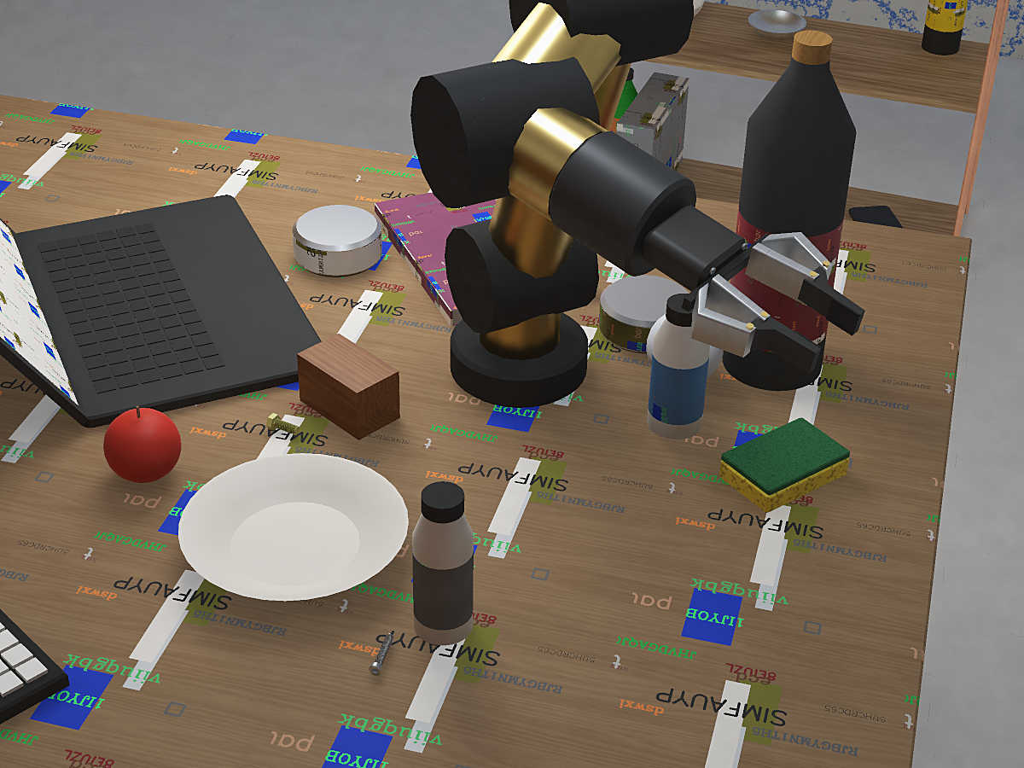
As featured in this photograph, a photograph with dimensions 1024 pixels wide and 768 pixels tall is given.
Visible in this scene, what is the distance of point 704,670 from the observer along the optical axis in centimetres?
124.5

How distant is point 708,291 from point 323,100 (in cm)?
232.4

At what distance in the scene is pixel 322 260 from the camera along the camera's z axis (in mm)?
1650

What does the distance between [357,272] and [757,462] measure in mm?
463

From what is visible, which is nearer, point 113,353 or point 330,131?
point 113,353

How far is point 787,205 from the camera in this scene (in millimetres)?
1420

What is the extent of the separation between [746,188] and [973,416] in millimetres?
1211

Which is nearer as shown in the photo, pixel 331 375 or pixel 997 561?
pixel 331 375

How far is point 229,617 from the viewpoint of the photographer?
1280 millimetres

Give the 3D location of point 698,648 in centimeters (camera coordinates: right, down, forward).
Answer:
(13.4, 19.1, 126.2)

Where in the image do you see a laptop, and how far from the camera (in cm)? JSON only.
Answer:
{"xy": [148, 311], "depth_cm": 158.6}

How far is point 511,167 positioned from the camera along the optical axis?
1.162 meters

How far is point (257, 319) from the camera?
158.0cm

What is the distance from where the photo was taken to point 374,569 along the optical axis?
1293mm

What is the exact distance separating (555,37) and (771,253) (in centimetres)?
21.6

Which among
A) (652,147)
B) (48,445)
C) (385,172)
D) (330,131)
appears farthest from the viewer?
(330,131)

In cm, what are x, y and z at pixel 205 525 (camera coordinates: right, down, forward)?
(-23.5, 10.8, 134.1)

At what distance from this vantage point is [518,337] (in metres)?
1.482

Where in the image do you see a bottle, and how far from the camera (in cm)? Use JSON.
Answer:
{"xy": [443, 567], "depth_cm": 121.7}
